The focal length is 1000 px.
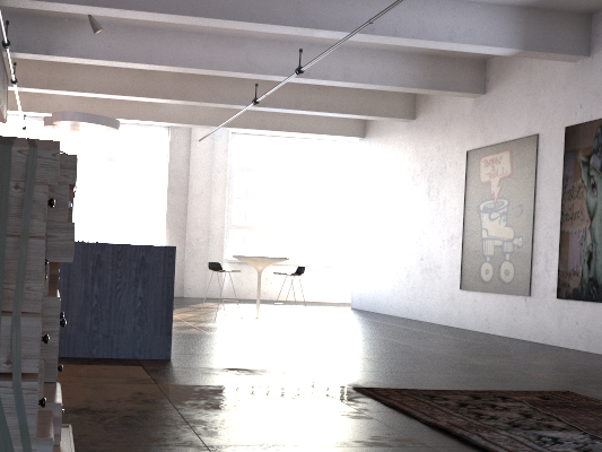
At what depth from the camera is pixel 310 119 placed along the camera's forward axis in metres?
20.2

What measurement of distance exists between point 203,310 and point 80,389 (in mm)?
10580

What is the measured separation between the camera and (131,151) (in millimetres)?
21956

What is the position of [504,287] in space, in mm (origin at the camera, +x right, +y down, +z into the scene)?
(2795, 851, 13811)

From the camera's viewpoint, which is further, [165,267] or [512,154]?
[512,154]

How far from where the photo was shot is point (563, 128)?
1253 centimetres

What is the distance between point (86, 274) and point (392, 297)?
1059 cm

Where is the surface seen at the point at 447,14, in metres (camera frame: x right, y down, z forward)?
(1.67, -2.41, 11.60)

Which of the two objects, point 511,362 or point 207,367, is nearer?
point 207,367

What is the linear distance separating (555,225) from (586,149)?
1.10 meters

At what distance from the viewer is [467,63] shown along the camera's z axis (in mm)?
14792

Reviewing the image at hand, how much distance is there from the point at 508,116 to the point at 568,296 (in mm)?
3065

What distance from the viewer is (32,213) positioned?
11.0ft

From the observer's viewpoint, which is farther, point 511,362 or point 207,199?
point 207,199

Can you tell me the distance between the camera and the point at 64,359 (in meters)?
7.98

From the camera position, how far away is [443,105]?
16.4m

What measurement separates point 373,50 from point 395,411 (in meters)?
9.21

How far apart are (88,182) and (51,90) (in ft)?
18.7

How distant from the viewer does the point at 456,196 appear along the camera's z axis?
15636 millimetres

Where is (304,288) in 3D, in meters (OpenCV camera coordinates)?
(0.07, 1.45, 23.03)

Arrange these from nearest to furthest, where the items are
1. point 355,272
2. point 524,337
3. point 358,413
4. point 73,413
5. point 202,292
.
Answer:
point 73,413
point 358,413
point 524,337
point 355,272
point 202,292

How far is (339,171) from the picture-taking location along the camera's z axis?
23433mm

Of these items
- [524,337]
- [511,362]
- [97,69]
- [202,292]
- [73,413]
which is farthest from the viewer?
[202,292]
